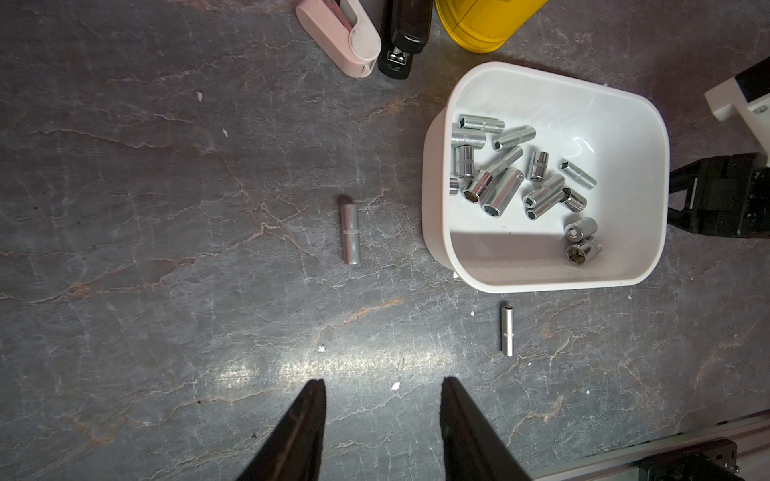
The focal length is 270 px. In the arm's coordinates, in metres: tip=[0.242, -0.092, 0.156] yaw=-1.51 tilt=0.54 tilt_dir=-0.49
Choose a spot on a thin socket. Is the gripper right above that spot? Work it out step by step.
Thin socket: at (568, 167)
Where the gripper would land: (332, 297)
Gap right in the image ≈ 0.258 m
Gap up in the image ≈ 0.120 m
Image right, in the arm's axes = (cos(yaw), sin(yaw)) = (cos(-1.51), sin(-1.51)) = (0.061, -0.998)
Image up, in the arm's axes = (-sin(yaw), cos(yaw)) = (0.998, 0.061)
Move = gap right * image right + gap up * image up = 0.258 * (0.061, -0.998) + 0.120 * (0.998, 0.061) = (0.135, -0.250) m
Target = tip + move = (0.242, -0.092) + (0.135, -0.250) = (0.377, -0.342) m
Length of the move = sqrt(0.135^2 + (-0.250)^2) = 0.284 m
Lined up (within 0.02 m)? 0.284 >= 0.02, so no
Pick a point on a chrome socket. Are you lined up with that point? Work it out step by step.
Chrome socket: at (498, 196)
Where the gripper would land: (332, 297)
Gap right in the image ≈ 0.160 m
Gap up in the image ≈ 0.086 m
Image right, in the arm's axes = (cos(yaw), sin(yaw)) = (cos(-1.51), sin(-1.51)) = (0.061, -0.998)
Image up, in the arm's axes = (-sin(yaw), cos(yaw)) = (0.998, 0.061)
Move = gap right * image right + gap up * image up = 0.160 * (0.061, -0.998) + 0.086 * (0.998, 0.061) = (0.096, -0.154) m
Target = tip + move = (0.242, -0.092) + (0.096, -0.154) = (0.338, -0.246) m
Length of the move = sqrt(0.096^2 + (-0.154)^2) = 0.181 m
Lined up (within 0.02 m)? 0.181 >= 0.02, so no
